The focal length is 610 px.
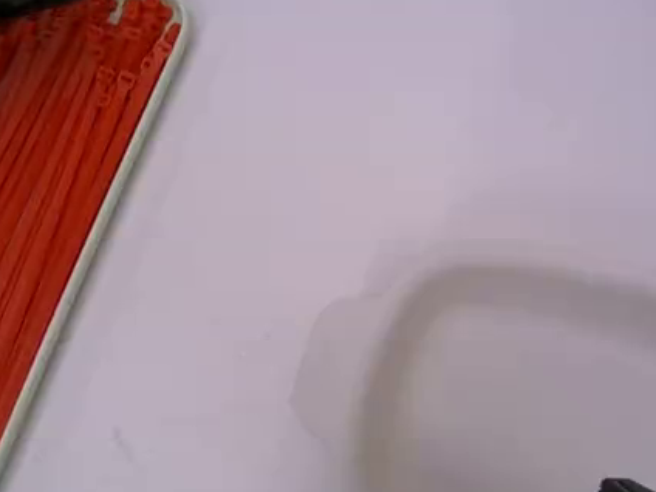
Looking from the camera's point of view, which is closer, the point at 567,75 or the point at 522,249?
the point at 522,249

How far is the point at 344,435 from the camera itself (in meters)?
0.241

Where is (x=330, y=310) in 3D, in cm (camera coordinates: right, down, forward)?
(0.1, 2.8, 26.2)

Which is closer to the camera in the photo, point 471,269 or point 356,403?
point 356,403

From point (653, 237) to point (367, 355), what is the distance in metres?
0.159

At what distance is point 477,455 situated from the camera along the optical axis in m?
0.272

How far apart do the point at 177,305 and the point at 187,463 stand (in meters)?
0.081

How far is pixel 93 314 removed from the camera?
31.6 cm

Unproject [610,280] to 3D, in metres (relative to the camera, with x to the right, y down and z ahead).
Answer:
(0.121, 0.015, 0.266)

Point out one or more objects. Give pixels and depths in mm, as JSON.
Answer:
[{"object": "pale shallow container", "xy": [543, 415], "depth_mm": 276}]

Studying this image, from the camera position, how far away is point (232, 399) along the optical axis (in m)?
0.293

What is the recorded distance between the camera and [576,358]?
0.933 feet

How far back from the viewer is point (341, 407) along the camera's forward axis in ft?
0.805

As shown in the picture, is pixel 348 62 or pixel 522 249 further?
pixel 348 62

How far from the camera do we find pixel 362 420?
247 mm

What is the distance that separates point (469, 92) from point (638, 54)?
0.091 metres

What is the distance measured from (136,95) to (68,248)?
97 mm

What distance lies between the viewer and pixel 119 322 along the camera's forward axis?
31.3 cm
